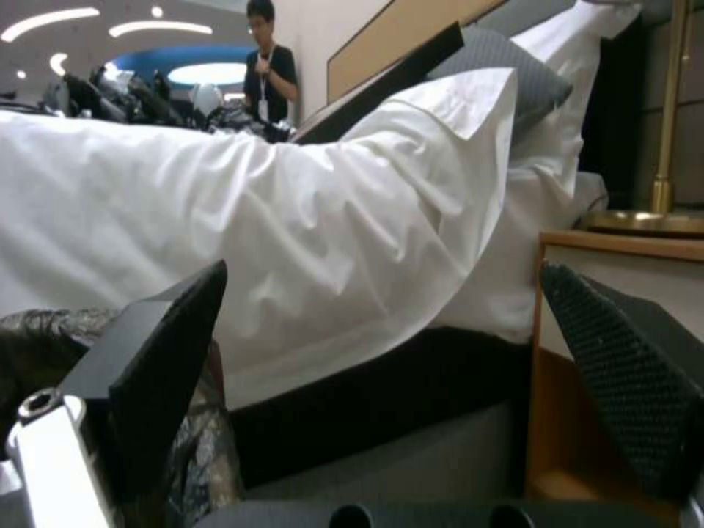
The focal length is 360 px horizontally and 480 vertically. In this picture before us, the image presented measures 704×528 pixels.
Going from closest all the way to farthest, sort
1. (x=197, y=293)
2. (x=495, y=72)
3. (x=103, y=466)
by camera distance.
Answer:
1. (x=103, y=466)
2. (x=197, y=293)
3. (x=495, y=72)

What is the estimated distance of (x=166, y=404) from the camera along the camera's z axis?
0.09 metres

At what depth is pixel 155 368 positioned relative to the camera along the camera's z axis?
8.2cm

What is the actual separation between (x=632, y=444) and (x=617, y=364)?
1.4 cm

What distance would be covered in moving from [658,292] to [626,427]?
51.7 cm

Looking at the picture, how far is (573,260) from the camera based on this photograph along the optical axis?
1.878ft

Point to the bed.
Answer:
(308, 219)

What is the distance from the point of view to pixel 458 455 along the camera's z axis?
62.0cm

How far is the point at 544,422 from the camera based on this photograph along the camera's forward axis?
2.239 feet

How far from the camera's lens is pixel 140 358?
7.7cm

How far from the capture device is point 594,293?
96 millimetres

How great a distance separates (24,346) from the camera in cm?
23.4

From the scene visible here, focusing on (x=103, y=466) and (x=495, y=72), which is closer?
(x=103, y=466)

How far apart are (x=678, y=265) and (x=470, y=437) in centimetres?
35.9

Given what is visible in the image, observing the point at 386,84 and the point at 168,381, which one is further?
the point at 386,84

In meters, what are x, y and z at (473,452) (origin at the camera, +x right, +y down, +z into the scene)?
(0.215, 0.257, 0.642)

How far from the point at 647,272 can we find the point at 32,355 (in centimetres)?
65.9

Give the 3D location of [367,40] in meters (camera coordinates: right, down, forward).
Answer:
(0.064, -0.841, 1.794)
